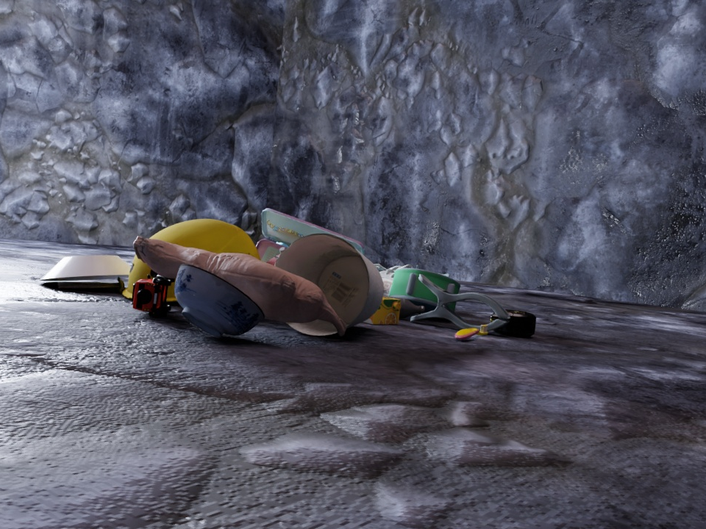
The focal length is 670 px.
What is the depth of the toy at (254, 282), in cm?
85.5
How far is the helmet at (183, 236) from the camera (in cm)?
113.2
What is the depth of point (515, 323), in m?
1.09
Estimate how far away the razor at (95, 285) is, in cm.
112.2
